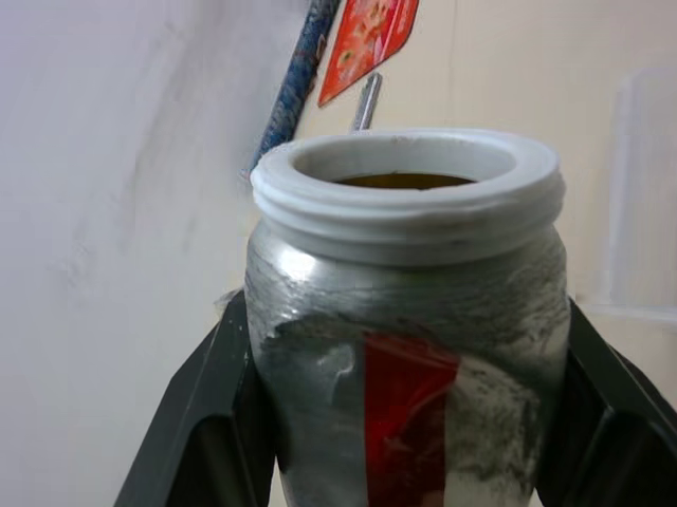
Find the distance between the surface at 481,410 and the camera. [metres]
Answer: 0.058 metres
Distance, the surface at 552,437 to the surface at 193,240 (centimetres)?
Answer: 65.4 centimetres
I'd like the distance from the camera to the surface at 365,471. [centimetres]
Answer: 6.1 centimetres
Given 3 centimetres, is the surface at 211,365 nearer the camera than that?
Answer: no
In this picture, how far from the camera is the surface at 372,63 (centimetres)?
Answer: 52.6 centimetres
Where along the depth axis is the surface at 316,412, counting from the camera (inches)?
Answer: 2.4 inches
